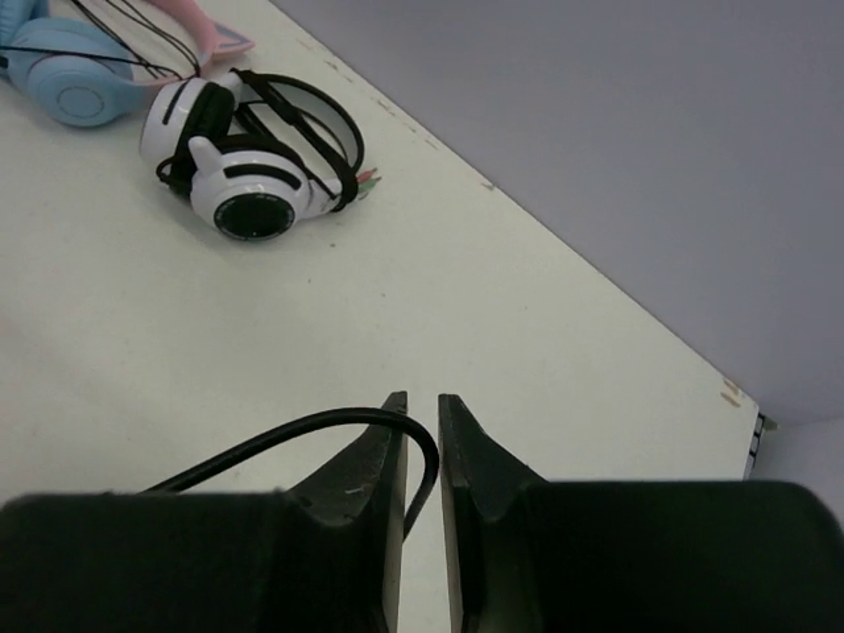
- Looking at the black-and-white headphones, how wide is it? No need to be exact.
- 18 cm
